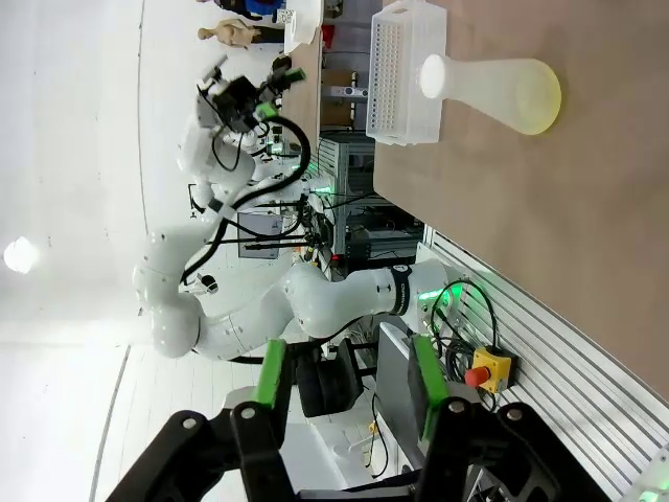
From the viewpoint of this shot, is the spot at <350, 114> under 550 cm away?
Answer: yes
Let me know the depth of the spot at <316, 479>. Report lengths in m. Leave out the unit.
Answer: 1.904
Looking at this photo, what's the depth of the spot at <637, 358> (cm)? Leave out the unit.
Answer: 30.7
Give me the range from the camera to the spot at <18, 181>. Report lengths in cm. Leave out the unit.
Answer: 335.9
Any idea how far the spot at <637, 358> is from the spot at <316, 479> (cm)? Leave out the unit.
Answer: 203.2
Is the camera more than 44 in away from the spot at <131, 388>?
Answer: yes
